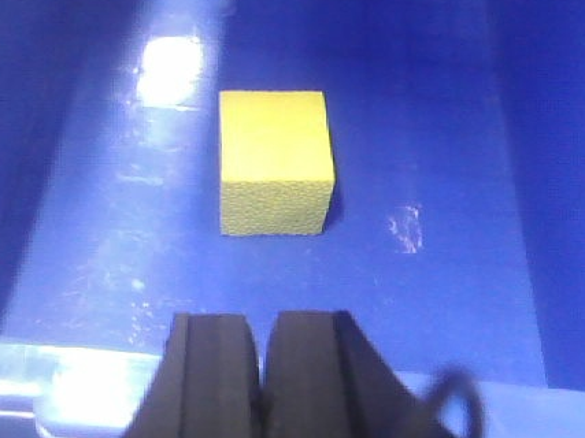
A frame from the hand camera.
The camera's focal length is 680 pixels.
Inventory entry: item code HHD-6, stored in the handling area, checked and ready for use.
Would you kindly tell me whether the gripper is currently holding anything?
No, it's empty
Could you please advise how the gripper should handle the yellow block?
Please grip it gently by two opposite sides and lift it straight up.
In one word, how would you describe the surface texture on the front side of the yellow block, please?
Bumpy
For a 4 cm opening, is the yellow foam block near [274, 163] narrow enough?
Nope.
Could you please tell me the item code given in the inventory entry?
The item code given in the entry is HHD-6.
